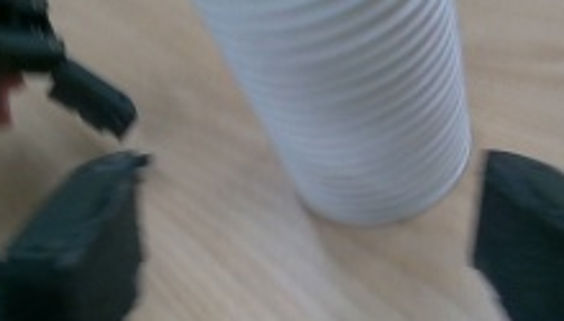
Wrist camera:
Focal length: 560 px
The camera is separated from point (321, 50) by 142 mm.
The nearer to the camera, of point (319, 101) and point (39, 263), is point (39, 263).
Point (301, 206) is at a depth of 222 mm.
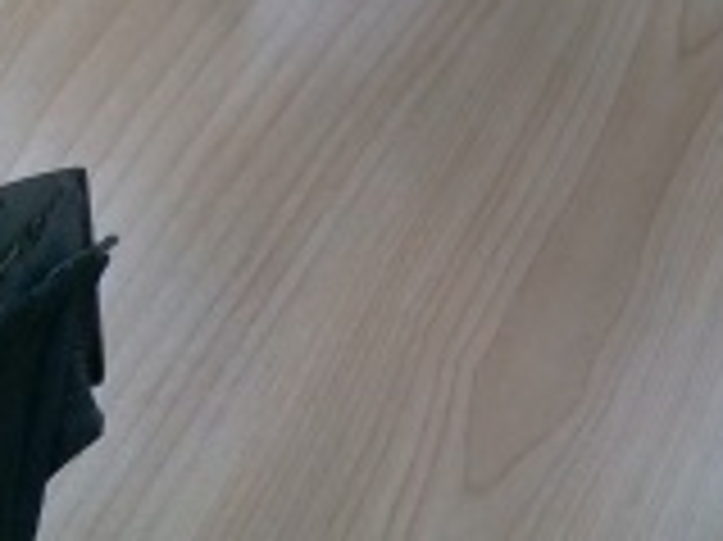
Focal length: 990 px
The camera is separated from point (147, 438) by 187 mm.
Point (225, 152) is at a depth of 212 mm.
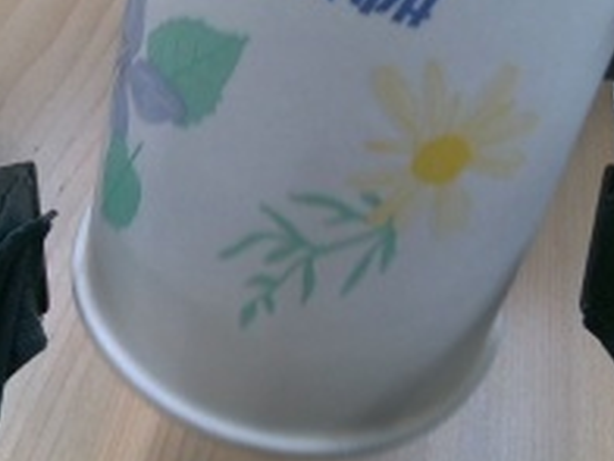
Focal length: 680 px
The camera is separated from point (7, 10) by 245 mm.
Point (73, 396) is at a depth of 185 mm.
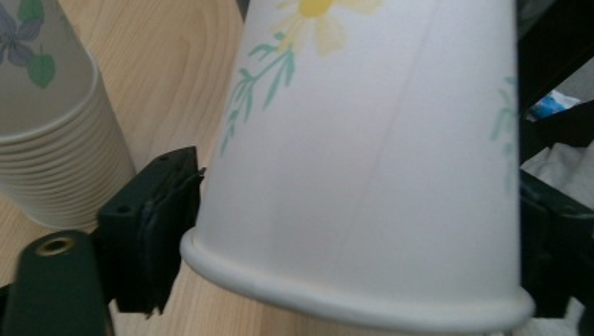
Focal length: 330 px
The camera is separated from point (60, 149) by 154 mm.
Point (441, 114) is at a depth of 55 mm.
